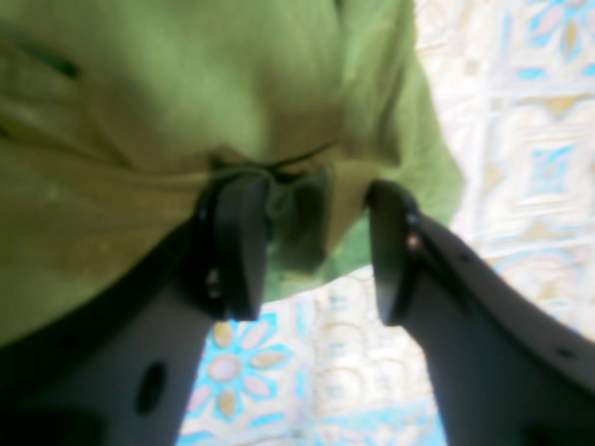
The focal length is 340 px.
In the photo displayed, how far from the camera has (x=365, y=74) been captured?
0.444 ft

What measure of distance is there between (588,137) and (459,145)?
3.22 inches

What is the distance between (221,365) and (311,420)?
2.60 inches

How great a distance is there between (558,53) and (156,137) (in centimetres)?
19.8

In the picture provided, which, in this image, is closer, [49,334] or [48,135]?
[49,334]

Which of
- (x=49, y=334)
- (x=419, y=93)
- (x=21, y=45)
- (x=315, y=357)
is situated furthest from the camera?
(x=315, y=357)

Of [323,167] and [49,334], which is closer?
[49,334]

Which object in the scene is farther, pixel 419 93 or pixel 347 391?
pixel 347 391

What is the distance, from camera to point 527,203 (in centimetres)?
18.6

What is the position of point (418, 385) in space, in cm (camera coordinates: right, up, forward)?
(7.5, -10.0, 20.5)

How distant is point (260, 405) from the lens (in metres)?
0.190

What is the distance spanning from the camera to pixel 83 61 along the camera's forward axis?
117 millimetres

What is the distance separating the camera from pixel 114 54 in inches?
4.59

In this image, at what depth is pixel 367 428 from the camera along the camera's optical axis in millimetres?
206

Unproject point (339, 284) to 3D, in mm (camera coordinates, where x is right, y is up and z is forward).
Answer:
(23, -33, 178)

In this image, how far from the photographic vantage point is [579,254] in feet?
0.662

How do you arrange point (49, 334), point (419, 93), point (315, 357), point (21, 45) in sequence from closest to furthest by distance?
1. point (49, 334)
2. point (21, 45)
3. point (419, 93)
4. point (315, 357)

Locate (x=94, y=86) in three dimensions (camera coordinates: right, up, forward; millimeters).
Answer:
(-70, 47, 120)

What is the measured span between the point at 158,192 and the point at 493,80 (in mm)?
165

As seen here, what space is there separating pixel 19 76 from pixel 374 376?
214 mm

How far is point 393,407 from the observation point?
206mm

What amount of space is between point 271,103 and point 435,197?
0.303 ft

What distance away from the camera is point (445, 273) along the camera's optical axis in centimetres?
7.4
